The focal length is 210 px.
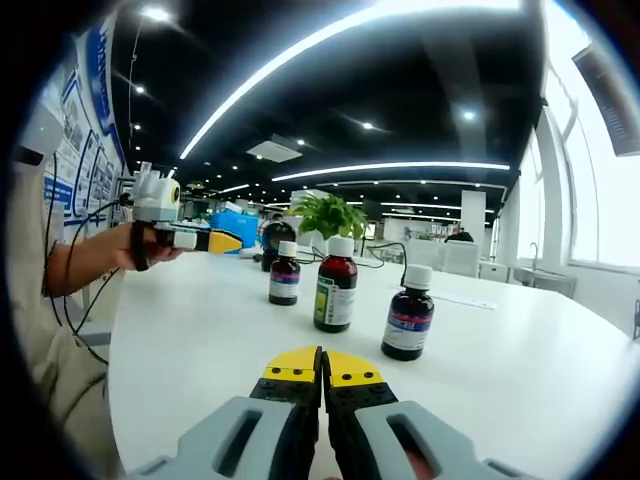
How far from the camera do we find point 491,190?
13.085 feet

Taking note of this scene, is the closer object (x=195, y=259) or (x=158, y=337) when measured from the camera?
(x=158, y=337)

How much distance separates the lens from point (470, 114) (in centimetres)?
203.1

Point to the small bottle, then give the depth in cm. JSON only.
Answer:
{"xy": [285, 278], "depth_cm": 31.2}

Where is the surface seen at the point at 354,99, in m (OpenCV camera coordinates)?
(0.340, -2.053, 2.416)

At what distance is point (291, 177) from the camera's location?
512.2cm

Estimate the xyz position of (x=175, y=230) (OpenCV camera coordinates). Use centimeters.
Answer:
(-21.0, -2.2, 23.1)

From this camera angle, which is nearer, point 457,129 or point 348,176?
point 457,129

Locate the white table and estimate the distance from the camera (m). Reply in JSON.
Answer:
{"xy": [200, 340], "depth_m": 0.172}

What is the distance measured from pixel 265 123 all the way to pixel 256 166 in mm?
2016

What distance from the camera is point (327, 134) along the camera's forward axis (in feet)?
11.204

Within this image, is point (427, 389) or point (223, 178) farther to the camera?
point (223, 178)

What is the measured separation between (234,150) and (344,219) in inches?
177.80

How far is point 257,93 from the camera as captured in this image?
7.796 feet

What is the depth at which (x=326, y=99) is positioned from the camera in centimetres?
248.9

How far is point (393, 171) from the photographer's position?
14.585 ft

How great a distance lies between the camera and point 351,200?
210.97 inches

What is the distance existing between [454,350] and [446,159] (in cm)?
413.6

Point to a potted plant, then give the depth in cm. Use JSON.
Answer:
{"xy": [325, 215], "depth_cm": 97.2}

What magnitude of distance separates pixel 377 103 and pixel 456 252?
244.0 centimetres

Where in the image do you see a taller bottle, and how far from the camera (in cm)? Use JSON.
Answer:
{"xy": [335, 285], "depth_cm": 23.9}
